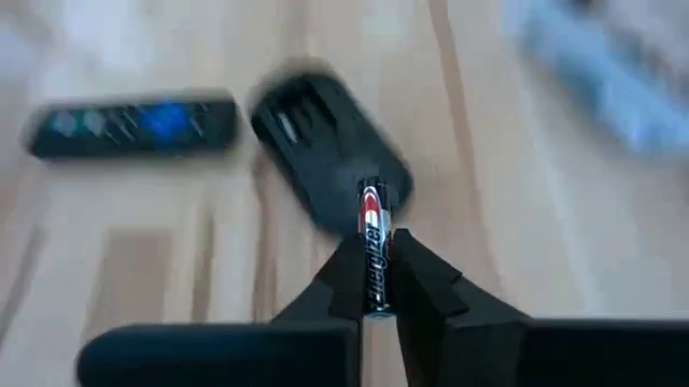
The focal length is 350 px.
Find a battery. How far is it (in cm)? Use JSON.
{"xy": [377, 257], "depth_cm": 9.3}
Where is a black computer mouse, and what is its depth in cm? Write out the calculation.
Location: (314, 129)
Edge pixels: (287, 180), (372, 124)
Size in the image = sqrt((372 - 287)**2 + (180 - 124)**2) = 102 px
Real size ~ 6.1 cm
Depth = focal length * real size / size in the image = 350 * 6.1 / 102 = 20.9 cm
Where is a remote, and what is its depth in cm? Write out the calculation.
Location: (168, 127)
Edge pixels: (31, 135), (235, 121)
Size in the image = sqrt((235 - 31)**2 + (135 - 121)**2) = 204 px
Real size ~ 13.8 cm
Depth = focal length * real size / size in the image = 350 * 13.8 / 204 = 23.7 cm
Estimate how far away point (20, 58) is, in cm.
28.1
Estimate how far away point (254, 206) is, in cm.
21.5
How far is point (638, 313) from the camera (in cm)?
17.6
